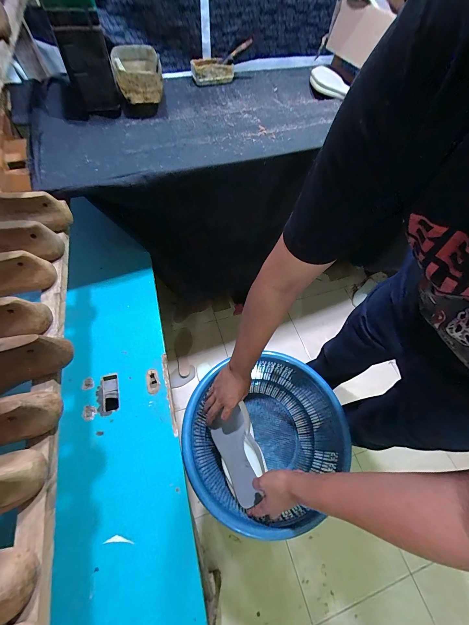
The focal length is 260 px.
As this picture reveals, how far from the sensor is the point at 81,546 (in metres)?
0.463

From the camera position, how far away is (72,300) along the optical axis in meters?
0.715

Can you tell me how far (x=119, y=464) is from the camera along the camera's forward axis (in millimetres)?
541

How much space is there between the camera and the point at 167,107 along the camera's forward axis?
733 millimetres

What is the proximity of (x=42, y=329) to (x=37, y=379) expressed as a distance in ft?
0.251

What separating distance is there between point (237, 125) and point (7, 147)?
0.553 meters

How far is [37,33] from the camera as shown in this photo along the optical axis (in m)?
0.817

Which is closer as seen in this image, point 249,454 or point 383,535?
point 383,535

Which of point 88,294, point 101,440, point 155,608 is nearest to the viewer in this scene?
point 155,608

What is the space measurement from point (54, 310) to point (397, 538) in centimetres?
58.3

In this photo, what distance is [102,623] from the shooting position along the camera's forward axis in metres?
0.426

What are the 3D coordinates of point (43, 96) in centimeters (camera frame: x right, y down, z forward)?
(-55.4, -62.8, 74.7)

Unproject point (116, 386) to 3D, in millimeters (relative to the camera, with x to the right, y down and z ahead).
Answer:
(-287, 180, 626)

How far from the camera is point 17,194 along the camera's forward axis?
1.502 feet

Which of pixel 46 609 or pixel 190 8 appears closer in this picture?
pixel 46 609

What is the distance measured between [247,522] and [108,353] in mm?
491

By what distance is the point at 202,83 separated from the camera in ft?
2.499

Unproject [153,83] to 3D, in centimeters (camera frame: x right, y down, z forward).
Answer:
(-21.5, -60.7, 68.0)

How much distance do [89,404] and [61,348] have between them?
0.291 meters

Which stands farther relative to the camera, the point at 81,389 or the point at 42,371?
the point at 81,389

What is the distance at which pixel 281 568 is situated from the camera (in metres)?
0.905

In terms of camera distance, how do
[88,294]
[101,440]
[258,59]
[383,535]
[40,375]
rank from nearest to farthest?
[383,535] < [40,375] < [101,440] < [88,294] < [258,59]

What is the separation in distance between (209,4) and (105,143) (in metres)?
0.601
